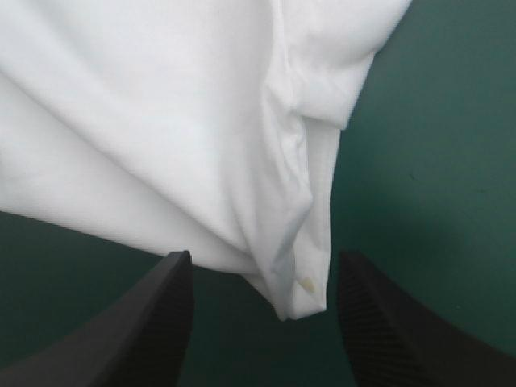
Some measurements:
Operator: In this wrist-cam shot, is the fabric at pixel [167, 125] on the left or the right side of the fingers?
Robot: left
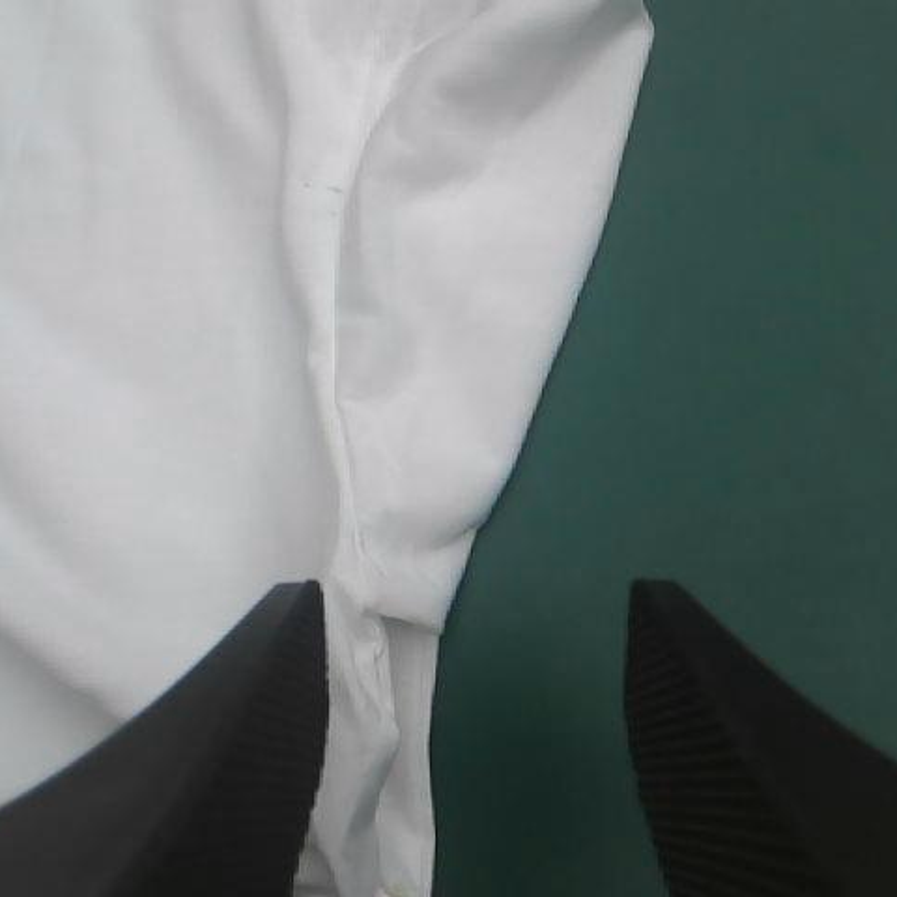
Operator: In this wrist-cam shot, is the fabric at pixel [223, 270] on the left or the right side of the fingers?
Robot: left
